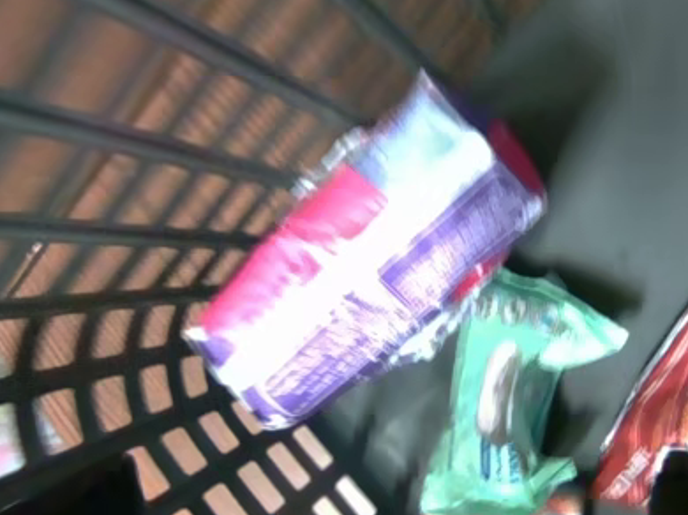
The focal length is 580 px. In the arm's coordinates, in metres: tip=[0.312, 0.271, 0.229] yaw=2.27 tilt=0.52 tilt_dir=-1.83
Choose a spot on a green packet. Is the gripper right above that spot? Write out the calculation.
Green packet: pixel (535, 334)
Spot straight below the gripper: (507, 344)
Error right in the picture ≈ 0.012 m
Error up in the picture ≈ 0.006 m
Picture right, in the arm's axes = (cos(yaw), sin(yaw)) = (cos(2.27), sin(2.27)) = (-0.644, 0.765)
Picture up, in the arm's axes = (-sin(yaw), cos(yaw)) = (-0.765, -0.644)
Move = error right * picture right + error up * picture up = 0.012 * (-0.644, 0.765) + 0.006 * (-0.765, -0.644) = (-0.012, 0.005) m
Goal = tip + move = (0.312, 0.271) + (-0.012, 0.005) = (0.300, 0.276) m
Length of the move = sqrt((-0.012)^2 + 0.005^2) = 0.013 m
Lined up (within 0.02 m)? 0.013 < 0.02, so yes
